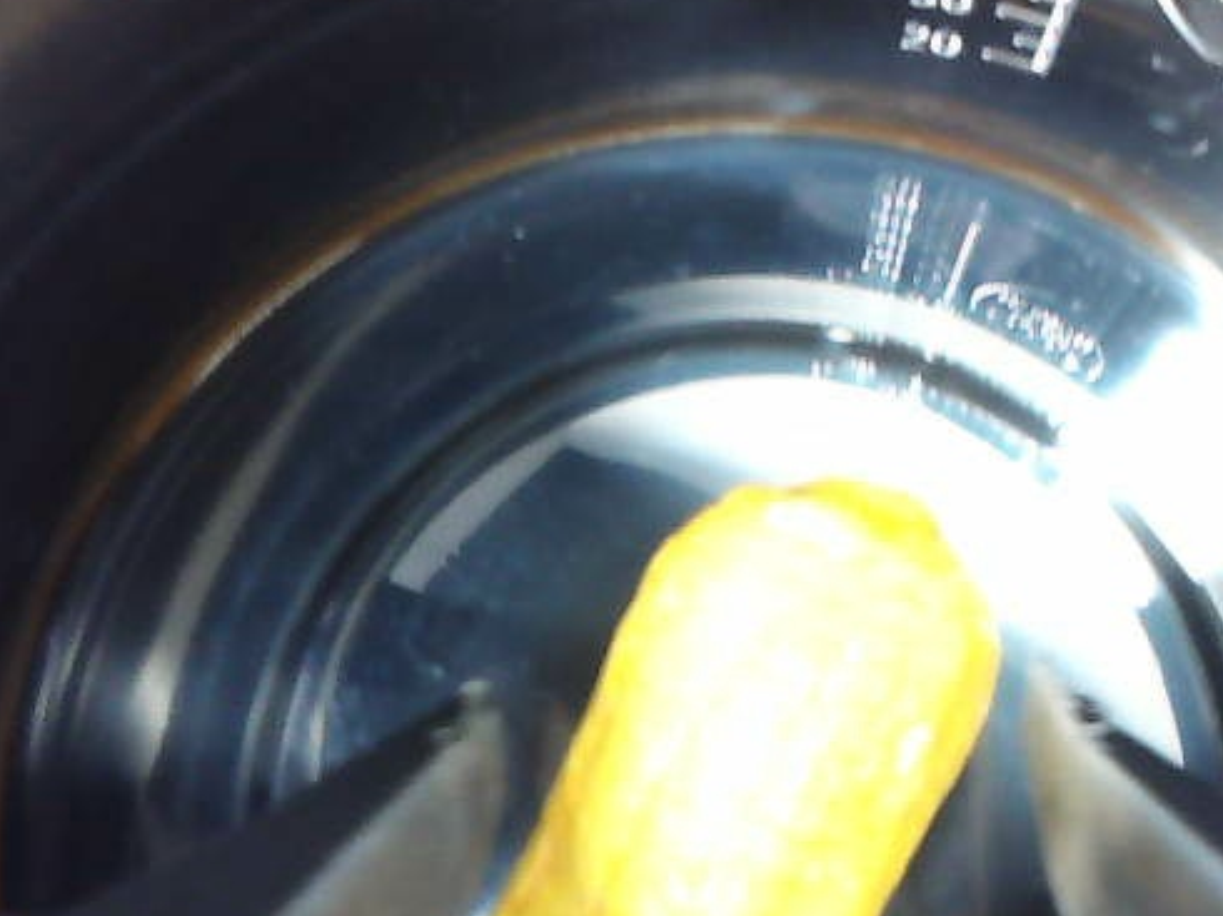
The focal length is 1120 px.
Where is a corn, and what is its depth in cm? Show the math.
Position in the image: (750, 779)
Edges: (564, 755), (887, 901)
Apparent span = √((887 - 564)² + (901 - 755)²) = 354 px
True span ≈ 3.8 cm
Distance = focal length · true span / apparent span = 1120 · 3.8 / 354 = 12.0 cm
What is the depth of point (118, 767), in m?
0.138
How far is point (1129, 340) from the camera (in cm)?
15.7
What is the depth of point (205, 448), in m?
0.144
